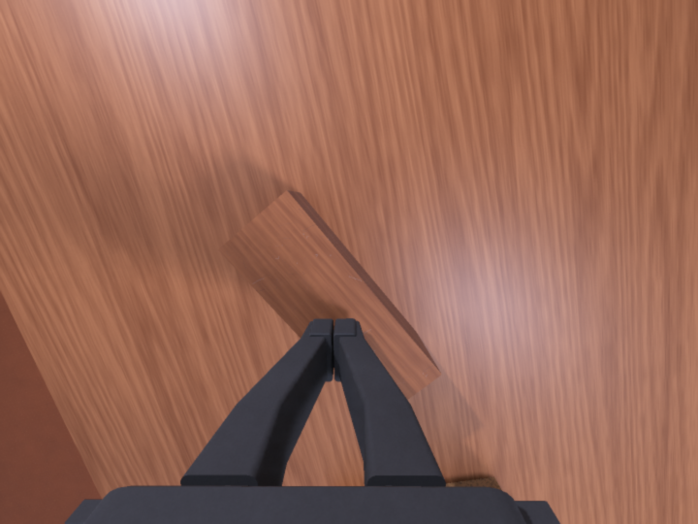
larger camera distance the point at (x=207, y=166) or the block located at (x=325, y=285) = The point at (x=207, y=166).
range to the point at (x=578, y=60) = 19.1 centimetres.
camera range to the point at (x=615, y=249) = 21.6 centimetres.
the point at (x=0, y=278) z-depth = 20.4 centimetres.
the point at (x=522, y=7) distance from lens = 18.3 centimetres.
depth reading for the point at (x=490, y=108) = 19.4 centimetres.
sensor-to-point at (x=62, y=72) distance = 18.1 centimetres.
